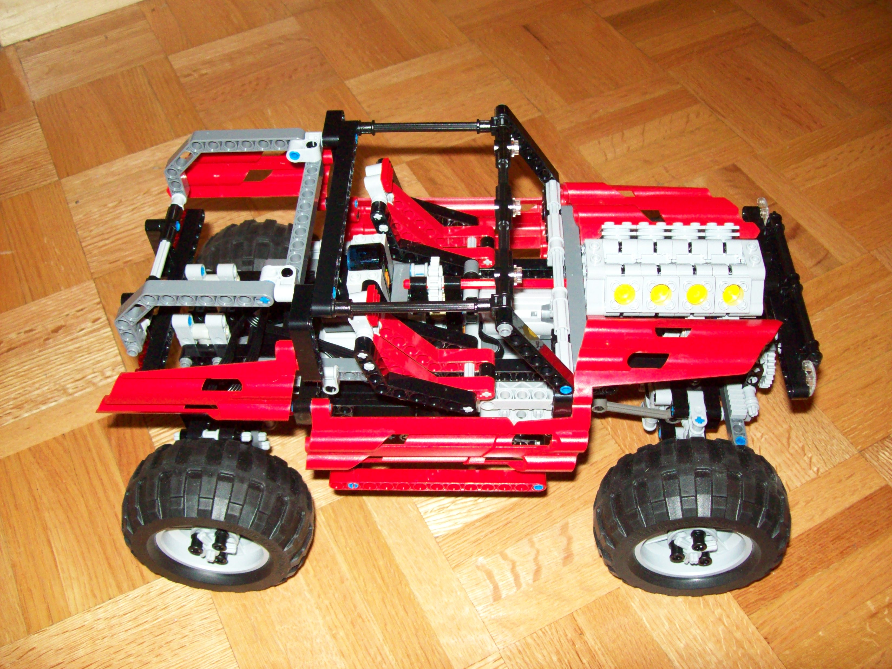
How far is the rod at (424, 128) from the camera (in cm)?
44.0
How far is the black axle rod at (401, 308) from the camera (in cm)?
37.0
